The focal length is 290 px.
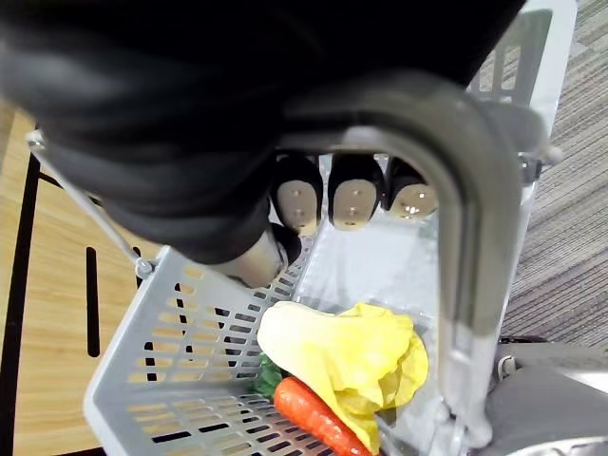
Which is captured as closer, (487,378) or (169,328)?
(487,378)

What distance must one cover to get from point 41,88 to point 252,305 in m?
0.30

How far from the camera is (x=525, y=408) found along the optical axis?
0.552 feet

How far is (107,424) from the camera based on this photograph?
205mm

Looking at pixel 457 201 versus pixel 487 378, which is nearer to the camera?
pixel 457 201

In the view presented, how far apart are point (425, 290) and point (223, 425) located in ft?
0.79

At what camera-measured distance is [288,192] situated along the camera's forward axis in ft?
0.30

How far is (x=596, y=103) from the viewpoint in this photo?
57.3 cm

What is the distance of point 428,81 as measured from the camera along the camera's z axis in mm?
50

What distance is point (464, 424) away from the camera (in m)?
0.13

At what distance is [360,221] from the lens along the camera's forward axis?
0.346 feet

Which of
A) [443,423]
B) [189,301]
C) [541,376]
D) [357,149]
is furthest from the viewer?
[189,301]

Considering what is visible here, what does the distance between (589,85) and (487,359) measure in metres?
0.84

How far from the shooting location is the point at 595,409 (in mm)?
156

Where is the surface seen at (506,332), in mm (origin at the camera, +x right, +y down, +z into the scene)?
(399, 177, 544)

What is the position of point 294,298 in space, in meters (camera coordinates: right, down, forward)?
(-0.002, 0.079, 0.378)

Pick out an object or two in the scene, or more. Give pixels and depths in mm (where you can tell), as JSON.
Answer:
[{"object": "basket handle", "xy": [460, 248], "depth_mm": 62}, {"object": "yellow cabbage", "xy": [351, 356]}]
